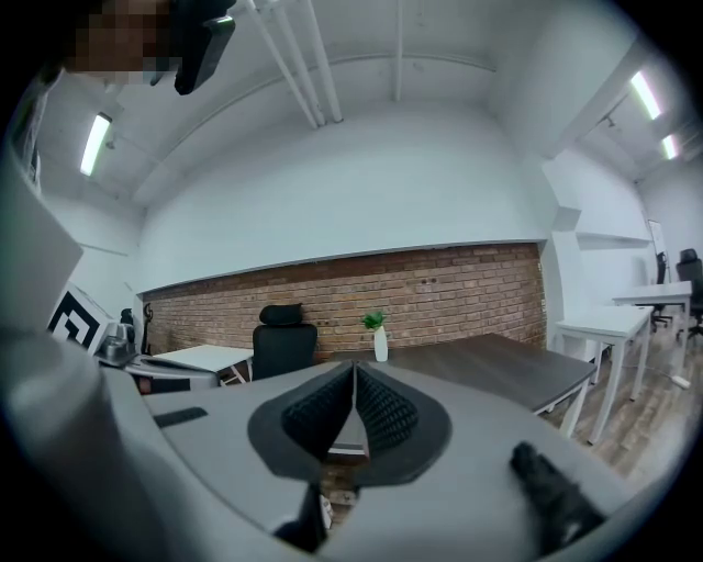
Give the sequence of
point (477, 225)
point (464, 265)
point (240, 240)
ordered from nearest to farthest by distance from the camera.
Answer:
point (477, 225), point (464, 265), point (240, 240)

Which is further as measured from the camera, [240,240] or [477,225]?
[240,240]

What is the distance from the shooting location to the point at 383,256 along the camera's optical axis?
1.195 metres

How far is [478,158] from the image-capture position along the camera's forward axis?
1021mm

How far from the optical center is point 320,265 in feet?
4.141

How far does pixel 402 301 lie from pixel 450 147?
1.369 m

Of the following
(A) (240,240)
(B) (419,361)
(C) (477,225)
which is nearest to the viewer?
(B) (419,361)

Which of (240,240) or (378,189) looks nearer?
(378,189)

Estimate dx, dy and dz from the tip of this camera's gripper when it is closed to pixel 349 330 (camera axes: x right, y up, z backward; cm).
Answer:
(-2.6, -31.0, -107.1)

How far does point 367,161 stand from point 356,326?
4.208 ft

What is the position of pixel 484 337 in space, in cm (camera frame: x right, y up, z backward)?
(91.6, -39.7, -95.7)

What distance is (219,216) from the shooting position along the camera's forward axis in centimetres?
134.2

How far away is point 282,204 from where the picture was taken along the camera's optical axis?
4.013ft

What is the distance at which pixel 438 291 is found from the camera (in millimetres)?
1113

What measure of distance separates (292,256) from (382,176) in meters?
0.903

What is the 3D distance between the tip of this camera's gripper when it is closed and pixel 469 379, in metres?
0.730

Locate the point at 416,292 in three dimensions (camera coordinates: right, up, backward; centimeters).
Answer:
(44.4, -8.1, -113.6)

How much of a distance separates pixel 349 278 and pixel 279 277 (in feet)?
1.943

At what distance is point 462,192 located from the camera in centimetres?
101.9

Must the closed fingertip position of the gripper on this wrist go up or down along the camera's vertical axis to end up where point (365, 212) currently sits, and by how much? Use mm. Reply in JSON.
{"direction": "up", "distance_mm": 535}

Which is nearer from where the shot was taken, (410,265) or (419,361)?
(419,361)

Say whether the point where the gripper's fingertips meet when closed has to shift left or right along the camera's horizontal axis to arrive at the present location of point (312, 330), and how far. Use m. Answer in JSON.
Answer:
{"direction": "left", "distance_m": 0.274}

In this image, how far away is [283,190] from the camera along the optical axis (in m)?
1.239

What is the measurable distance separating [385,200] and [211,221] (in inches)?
67.82

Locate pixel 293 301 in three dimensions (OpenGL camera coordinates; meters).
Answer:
(-0.478, -0.160, -1.265)

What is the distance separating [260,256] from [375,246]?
88.6cm

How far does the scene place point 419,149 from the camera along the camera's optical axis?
1104 millimetres
